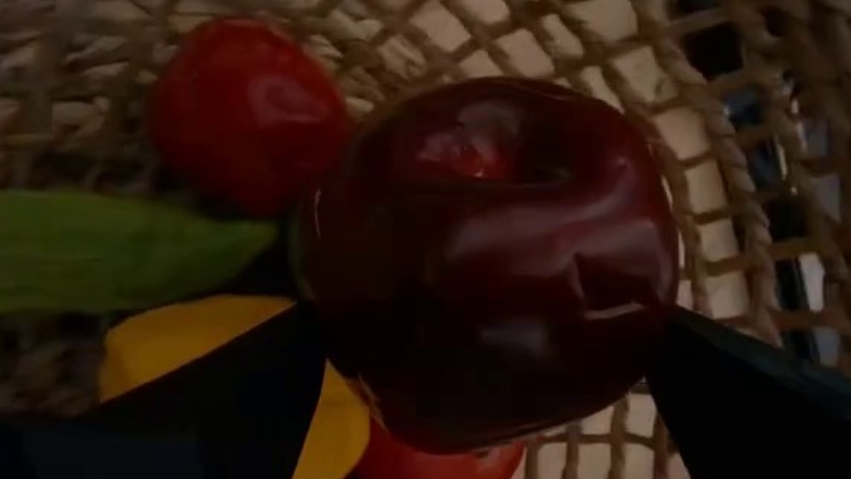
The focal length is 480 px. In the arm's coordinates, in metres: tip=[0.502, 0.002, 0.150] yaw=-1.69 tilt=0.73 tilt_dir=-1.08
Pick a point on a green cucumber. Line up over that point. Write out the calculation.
Green cucumber: pixel (92, 249)
Going straight down, the gripper lands at: (488, 321)
Error right in the picture: about -0.074 m
Error up in the picture: about 0.017 m
Picture right, in the arm's axes = (cos(yaw), sin(yaw)) = (cos(-1.69), sin(-1.69)) = (-0.119, -0.993)
Picture up, in the arm's axes = (-sin(yaw), cos(yaw)) = (0.993, -0.119)
Move = error right * picture right + error up * picture up = -0.074 * (-0.119, -0.993) + 0.017 * (0.993, -0.119) = (0.026, 0.071) m
New position = tip + move = (0.502, 0.002) + (0.026, 0.071) = (0.528, 0.073) m
Length of the move = sqrt(0.026^2 + 0.071^2) = 0.076 m
Already lined up (within 0.02 m)? 0.076 >= 0.02, so no
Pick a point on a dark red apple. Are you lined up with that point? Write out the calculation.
Dark red apple: pixel (484, 256)
Going straight down, the gripper lands at: (488, 321)
Error right in the picture: about -0.024 m
Error up in the picture: about 0.014 m
Picture right, in the arm's axes = (cos(yaw), sin(yaw)) = (cos(-1.69), sin(-1.69)) = (-0.119, -0.993)
Picture up, in the arm's axes = (-sin(yaw), cos(yaw)) = (0.993, -0.119)
Move = error right * picture right + error up * picture up = -0.024 * (-0.119, -0.993) + 0.014 * (0.993, -0.119) = (0.017, 0.022) m
New position = tip + move = (0.502, 0.002) + (0.017, 0.022) = (0.519, 0.024) m
Length of the move = sqrt(0.017^2 + 0.022^2) = 0.028 m
Lined up (within 0.02 m)? 0.028 >= 0.02, so no
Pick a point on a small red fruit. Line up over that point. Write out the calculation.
Small red fruit: pixel (246, 107)
Going straight down, the gripper lands at: (488, 321)
Error right in the picture: about -0.036 m
Error up in the picture: about 0.061 m
Picture right, in the arm's axes = (cos(yaw), sin(yaw)) = (cos(-1.69), sin(-1.69)) = (-0.119, -0.993)
Picture up, in the arm's axes = (-sin(yaw), cos(yaw)) = (0.993, -0.119)
Move = error right * picture right + error up * picture up = -0.036 * (-0.119, -0.993) + 0.061 * (0.993, -0.119) = (0.065, 0.028) m
New position = tip + move = (0.502, 0.002) + (0.065, 0.028) = (0.567, 0.030) m
Length of the move = sqrt(0.065^2 + 0.028^2) = 0.071 m
Already lined up (within 0.02 m)? 0.071 >= 0.02, so no
